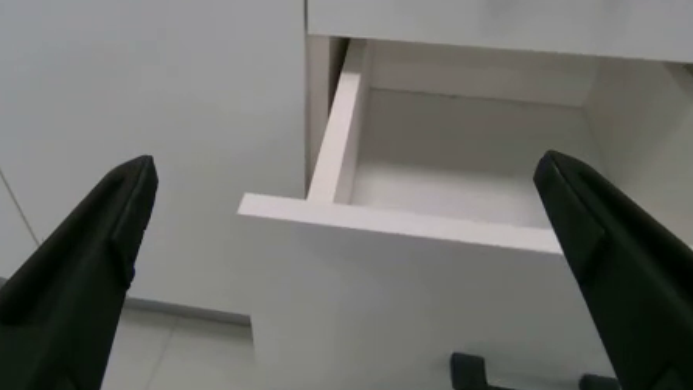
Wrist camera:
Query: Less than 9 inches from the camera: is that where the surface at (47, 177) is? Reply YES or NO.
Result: NO
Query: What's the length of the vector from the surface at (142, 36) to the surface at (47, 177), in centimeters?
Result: 24.1 centimeters
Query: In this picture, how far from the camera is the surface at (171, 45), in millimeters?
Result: 454 millimeters
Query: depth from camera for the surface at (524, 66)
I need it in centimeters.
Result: 65.0 centimeters
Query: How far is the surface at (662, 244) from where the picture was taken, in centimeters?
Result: 9.9 centimeters
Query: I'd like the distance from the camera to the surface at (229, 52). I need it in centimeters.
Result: 45.2 centimeters
